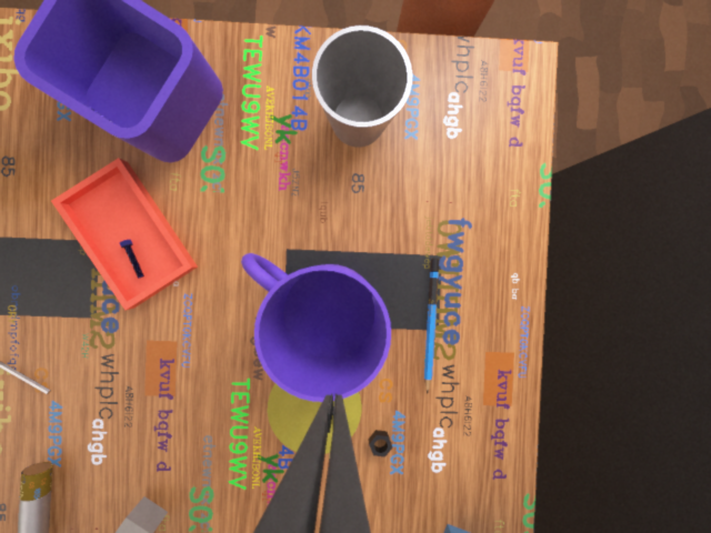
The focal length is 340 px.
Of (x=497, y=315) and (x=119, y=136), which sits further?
(x=497, y=315)

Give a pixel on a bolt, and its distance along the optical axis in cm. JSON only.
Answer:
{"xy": [132, 257], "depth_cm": 30.7}

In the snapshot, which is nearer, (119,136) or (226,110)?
(119,136)

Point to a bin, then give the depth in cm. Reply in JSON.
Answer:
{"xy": [122, 71], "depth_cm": 31.1}

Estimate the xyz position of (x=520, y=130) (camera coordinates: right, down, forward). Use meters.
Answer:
(0.156, -0.129, 0.325)

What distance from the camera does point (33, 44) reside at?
0.25 metres

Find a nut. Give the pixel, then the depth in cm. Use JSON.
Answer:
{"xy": [383, 449], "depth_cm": 32.1}

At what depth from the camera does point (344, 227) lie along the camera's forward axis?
322 millimetres

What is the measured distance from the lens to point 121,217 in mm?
313

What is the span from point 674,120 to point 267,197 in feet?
3.98

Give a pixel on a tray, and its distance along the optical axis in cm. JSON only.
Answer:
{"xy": [118, 219], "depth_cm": 31.3}

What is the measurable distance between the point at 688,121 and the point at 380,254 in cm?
52.2

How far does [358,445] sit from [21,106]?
439 mm

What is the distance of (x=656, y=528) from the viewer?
51.6 cm

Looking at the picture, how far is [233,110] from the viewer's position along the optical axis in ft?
1.04

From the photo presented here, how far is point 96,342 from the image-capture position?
0.32 meters

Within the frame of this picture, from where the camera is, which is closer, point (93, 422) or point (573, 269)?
point (93, 422)

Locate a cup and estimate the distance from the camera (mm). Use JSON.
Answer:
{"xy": [361, 82], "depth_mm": 299}

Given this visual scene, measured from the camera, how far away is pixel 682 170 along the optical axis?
0.50m

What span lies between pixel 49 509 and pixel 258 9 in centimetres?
109.3

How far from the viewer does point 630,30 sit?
3.119 ft

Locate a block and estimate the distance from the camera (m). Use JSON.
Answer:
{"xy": [142, 518], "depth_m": 0.302}

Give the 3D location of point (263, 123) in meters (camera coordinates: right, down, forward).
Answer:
(-0.085, -0.132, 0.318)
